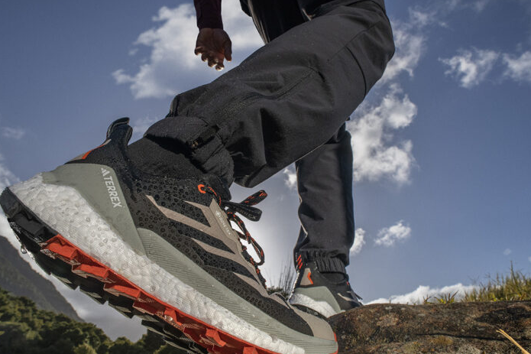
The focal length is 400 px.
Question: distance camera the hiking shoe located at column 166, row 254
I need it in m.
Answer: Close to 0.335 meters.

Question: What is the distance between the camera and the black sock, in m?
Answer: The black sock sits about 0.348 meters away.

